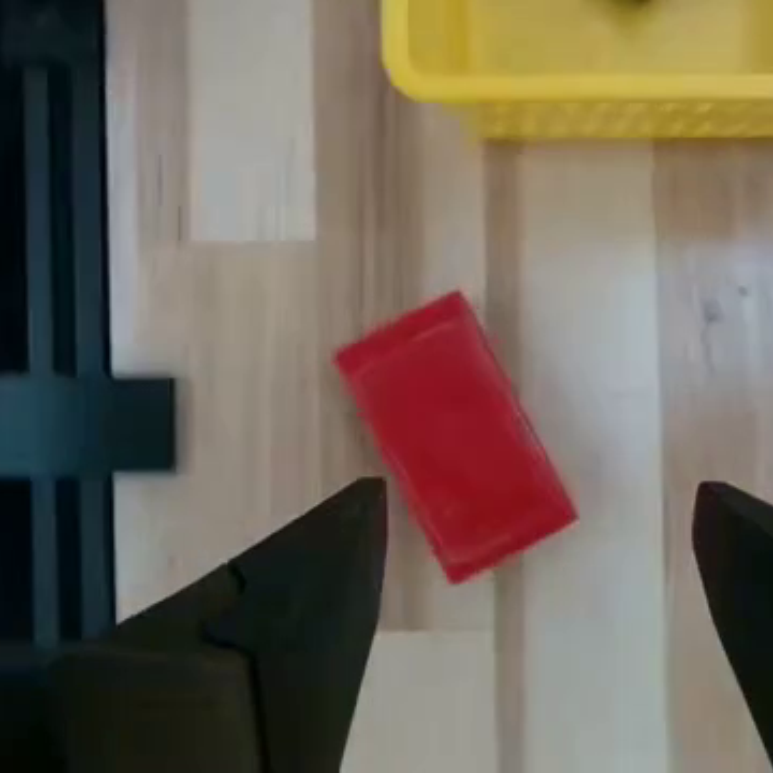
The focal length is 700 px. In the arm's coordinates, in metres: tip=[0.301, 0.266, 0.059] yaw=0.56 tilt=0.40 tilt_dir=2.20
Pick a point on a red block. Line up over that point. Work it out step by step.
Red block: at (456, 436)
Where the gripper would land: (528, 479)
Gap right in the picture ≈ -0.017 m
Gap up in the picture ≈ 0.010 m
Picture right, in the arm's axes = (cos(yaw), sin(yaw)) = (cos(0.56), sin(0.56)) = (0.847, 0.531)
Picture up, in the arm's axes = (-sin(yaw), cos(yaw)) = (-0.531, 0.847)
Move = gap right × picture right + gap up × picture up = -0.017 × (0.847, 0.531) + 0.010 × (-0.531, 0.847) = (-0.020, -0.001) m
Target = tip + move = (0.301, 0.266) + (-0.020, -0.001) = (0.281, 0.265) m
Distance to move = √((-0.020)² + (-0.001)²) = 0.02002 m
Lined up already (within 0.02 m)? 0.02002 ≥ 0.02, so no
